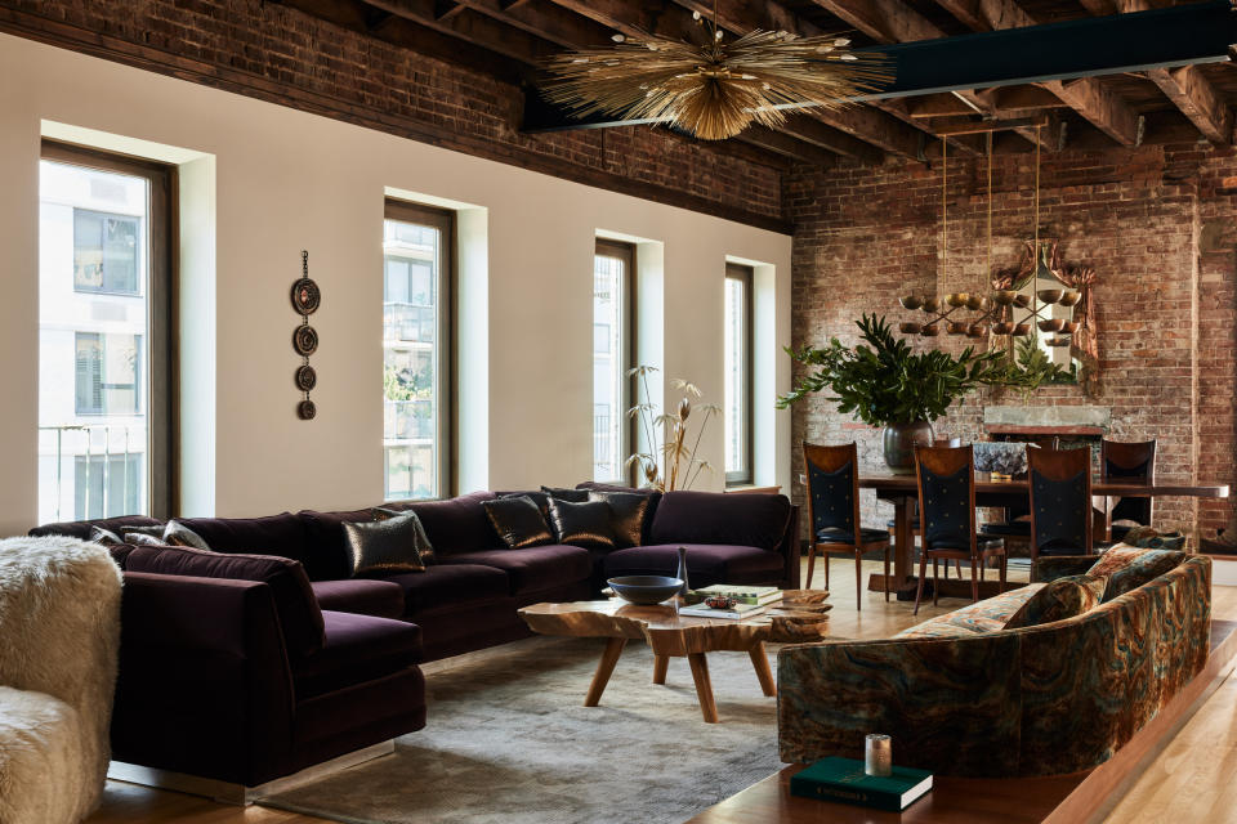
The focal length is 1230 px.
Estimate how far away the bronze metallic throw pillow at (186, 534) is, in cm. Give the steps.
Edge pixels: (162, 539), (210, 547)
Real span ≈ 19.9 cm
Span in the image = sqrt((210 - 162)^2 + (547 - 539)^2) = 49 px
Distance = focal length * real span / span in the image = 1230 * 19.9 / 49 = 499.5 cm
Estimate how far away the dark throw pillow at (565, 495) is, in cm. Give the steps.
Edge pixels: (541, 492), (589, 495)
Real span ≈ 29.2 cm
Span in the image = sqrt((589 - 541)^2 + (495 - 492)^2) = 48 px
Distance = focal length * real span / span in the image = 1230 * 29.2 / 48 = 748.2 cm
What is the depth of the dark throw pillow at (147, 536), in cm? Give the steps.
Edge pixels: (122, 536), (163, 537)
Real span ≈ 16.3 cm
Span in the image = sqrt((163 - 122)^2 + (537 - 536)^2) = 41 px
Distance = focal length * real span / span in the image = 1230 * 16.3 / 41 = 489.0 cm
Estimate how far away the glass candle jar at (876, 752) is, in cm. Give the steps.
Edge pixels: (878, 734), (878, 777)
Real span ≈ 11.1 cm
Span in the image = 777 - 734 = 43 px
Distance = focal length * real span / span in the image = 1230 * 11.1 / 43 = 317.5 cm
